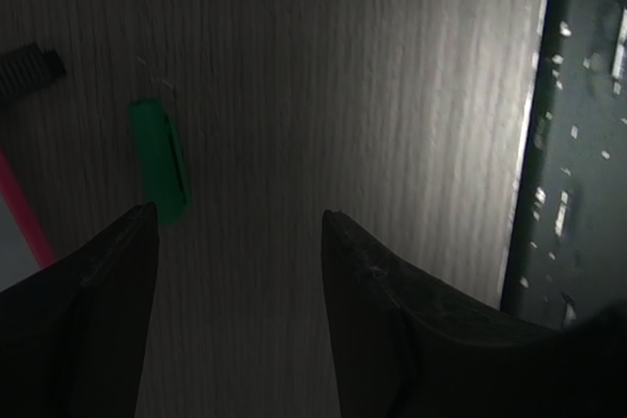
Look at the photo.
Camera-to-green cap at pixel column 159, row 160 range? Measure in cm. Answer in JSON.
{"answer_cm": 18.7}
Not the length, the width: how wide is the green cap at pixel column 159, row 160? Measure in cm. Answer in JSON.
{"answer_cm": 1.5}
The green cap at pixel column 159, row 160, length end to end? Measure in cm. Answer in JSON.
{"answer_cm": 4.3}
